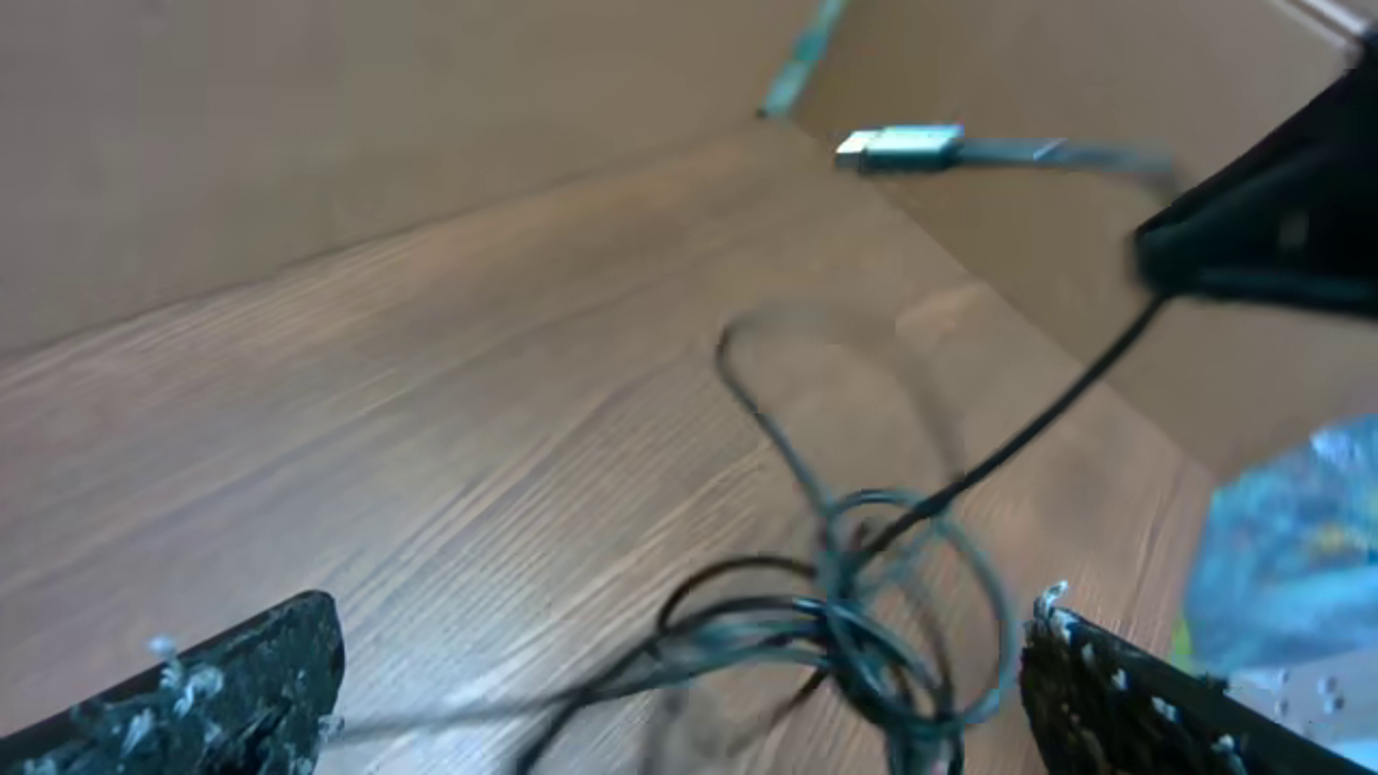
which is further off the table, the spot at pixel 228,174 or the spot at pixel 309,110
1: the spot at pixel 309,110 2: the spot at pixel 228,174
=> 1
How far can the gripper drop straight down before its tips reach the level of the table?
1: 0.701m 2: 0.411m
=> 2
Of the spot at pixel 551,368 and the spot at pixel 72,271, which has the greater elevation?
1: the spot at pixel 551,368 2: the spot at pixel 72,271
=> 2
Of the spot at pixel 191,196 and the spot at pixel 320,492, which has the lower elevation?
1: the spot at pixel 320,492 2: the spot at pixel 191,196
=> 1
